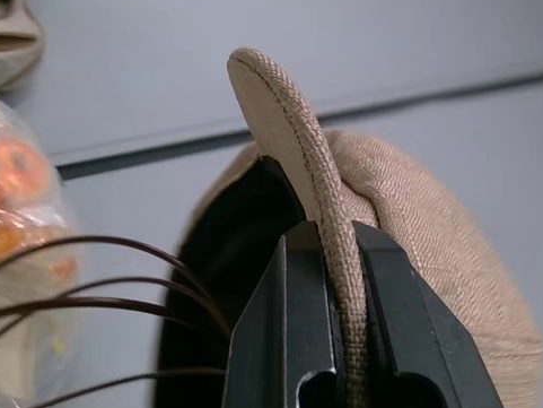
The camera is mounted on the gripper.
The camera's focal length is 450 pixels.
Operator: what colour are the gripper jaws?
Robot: The gripper jaws are black.
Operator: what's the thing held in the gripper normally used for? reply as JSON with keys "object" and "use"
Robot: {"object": "cap", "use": "worn on the head, with a brim to shade the eyes"}
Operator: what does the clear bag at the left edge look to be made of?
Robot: clear plastic
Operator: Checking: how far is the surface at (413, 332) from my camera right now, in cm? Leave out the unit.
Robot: 6.3
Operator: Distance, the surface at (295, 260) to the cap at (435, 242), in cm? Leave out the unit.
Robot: 4.8
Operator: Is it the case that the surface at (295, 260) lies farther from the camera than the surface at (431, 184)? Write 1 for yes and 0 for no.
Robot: 0
